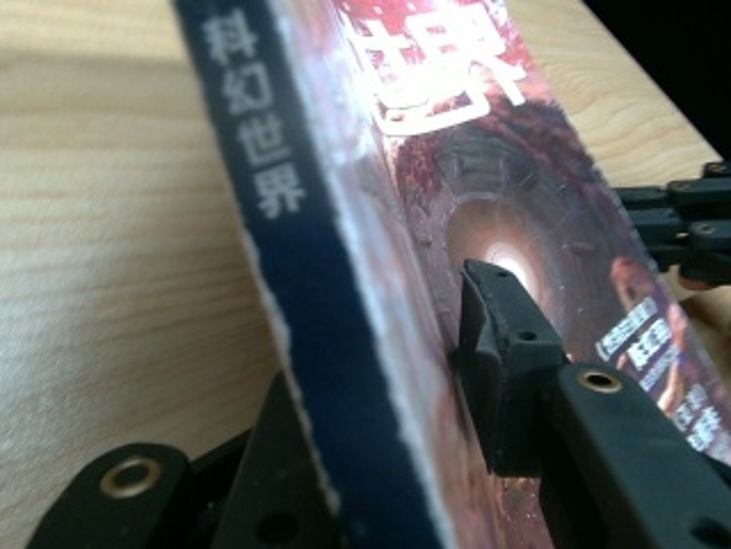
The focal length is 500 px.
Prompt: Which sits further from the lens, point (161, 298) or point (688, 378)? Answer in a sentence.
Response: Looking at point (688, 378) and point (161, 298), the one further back is point (688, 378).

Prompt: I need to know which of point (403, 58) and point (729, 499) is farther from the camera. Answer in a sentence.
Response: Of point (403, 58) and point (729, 499), the camera is farther from point (403, 58).

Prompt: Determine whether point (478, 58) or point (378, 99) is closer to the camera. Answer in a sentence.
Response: From the camera's viewpoint, the closer of point (478, 58) and point (378, 99) is point (378, 99).

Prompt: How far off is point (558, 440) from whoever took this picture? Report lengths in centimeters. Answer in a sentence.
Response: From the lens, point (558, 440) is about 7 centimetres away.

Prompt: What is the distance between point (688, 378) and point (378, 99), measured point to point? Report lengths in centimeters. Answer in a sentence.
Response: Going straight from point (688, 378) to point (378, 99) covers 13 centimetres.

